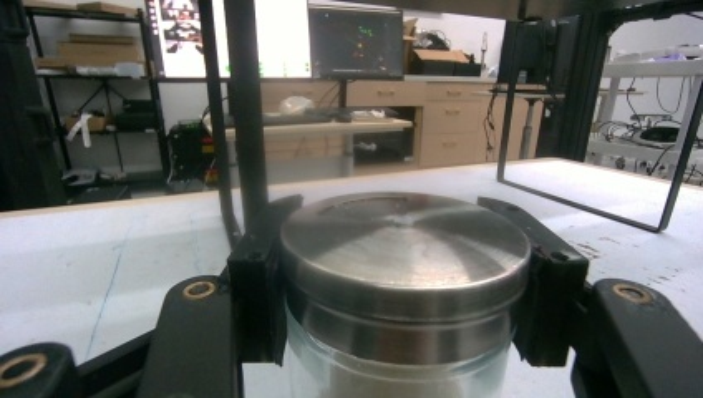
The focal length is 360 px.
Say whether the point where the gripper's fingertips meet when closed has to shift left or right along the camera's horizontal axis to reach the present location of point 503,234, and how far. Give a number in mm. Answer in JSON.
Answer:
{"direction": "right", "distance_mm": 25}

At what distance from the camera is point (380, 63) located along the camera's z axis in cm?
170.4

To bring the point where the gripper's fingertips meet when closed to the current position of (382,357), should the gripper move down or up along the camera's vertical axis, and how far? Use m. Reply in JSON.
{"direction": "down", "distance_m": 0.022}

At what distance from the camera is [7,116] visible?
168.2cm

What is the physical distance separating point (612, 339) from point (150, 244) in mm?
315

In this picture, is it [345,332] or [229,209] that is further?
[229,209]

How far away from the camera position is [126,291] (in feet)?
0.76

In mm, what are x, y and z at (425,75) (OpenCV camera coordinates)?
(572, -980, 2824)

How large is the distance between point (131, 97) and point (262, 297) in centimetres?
321.3

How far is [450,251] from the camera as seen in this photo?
0.08 m

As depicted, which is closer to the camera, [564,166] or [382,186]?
[382,186]

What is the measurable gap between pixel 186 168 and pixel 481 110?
240.6 centimetres

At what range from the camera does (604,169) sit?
0.56 meters

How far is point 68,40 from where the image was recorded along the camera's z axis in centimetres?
239.3

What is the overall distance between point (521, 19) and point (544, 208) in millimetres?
225

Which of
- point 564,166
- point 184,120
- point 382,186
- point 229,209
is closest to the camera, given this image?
point 229,209

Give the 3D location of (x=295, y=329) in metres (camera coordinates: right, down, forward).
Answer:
(-0.012, 0.028, 0.078)

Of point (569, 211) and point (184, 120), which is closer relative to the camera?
point (569, 211)

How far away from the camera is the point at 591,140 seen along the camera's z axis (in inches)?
63.40

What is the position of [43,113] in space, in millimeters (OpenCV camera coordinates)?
(-1599, -450, 1854)

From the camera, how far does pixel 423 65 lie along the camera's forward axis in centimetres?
280.7

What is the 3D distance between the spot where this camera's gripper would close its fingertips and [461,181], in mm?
395

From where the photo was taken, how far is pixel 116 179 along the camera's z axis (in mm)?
2620

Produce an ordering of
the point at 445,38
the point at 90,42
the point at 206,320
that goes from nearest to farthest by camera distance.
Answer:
the point at 206,320, the point at 90,42, the point at 445,38

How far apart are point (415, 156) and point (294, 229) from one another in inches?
116.89

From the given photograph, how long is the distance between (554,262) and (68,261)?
322 mm

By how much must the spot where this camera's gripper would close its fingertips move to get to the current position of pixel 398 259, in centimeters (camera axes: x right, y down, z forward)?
(0.0, 0.4, -4.1)
